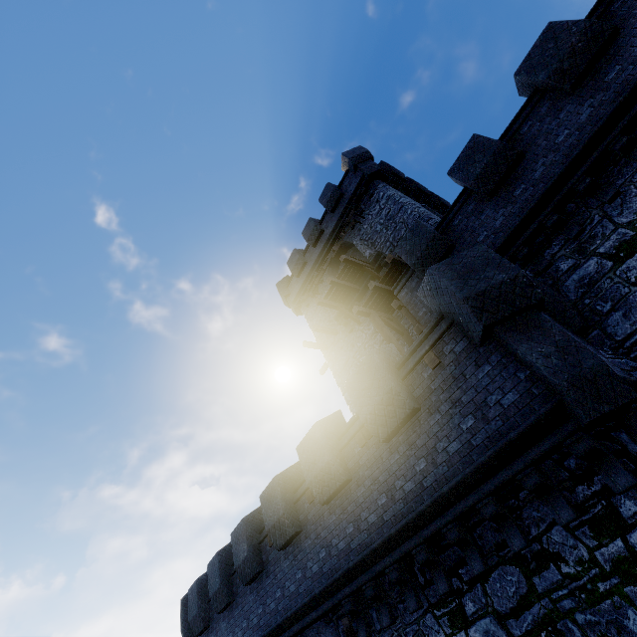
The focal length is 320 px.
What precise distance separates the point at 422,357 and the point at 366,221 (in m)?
12.7

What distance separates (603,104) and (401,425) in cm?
918

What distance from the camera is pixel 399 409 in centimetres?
724

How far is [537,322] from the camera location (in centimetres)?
580

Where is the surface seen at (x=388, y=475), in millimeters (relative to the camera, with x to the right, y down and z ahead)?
(1670, 3730, 7578)

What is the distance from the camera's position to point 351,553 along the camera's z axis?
8.07 metres

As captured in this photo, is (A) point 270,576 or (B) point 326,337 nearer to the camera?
(A) point 270,576

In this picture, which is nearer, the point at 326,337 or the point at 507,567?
the point at 507,567

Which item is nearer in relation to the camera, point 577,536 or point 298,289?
point 577,536

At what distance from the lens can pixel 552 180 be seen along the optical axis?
8.31 meters

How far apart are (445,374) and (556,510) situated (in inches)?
109

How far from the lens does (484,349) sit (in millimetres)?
6246

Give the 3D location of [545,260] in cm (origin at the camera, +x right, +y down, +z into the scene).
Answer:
(603, -154, 845)

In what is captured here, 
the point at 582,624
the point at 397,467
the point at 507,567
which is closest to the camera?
the point at 582,624

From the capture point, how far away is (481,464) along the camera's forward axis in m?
5.86

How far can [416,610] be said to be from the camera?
6.72 meters

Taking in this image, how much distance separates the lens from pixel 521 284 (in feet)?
20.0

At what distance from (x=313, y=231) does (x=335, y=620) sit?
18949 mm

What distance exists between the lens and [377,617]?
7668 mm

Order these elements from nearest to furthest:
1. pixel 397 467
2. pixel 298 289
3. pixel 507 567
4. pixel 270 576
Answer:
1. pixel 507 567
2. pixel 397 467
3. pixel 270 576
4. pixel 298 289

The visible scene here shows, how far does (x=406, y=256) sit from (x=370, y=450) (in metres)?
6.75

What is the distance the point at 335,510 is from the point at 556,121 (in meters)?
12.1

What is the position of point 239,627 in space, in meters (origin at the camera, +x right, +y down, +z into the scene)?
(-2.96, 11.55, 11.90)
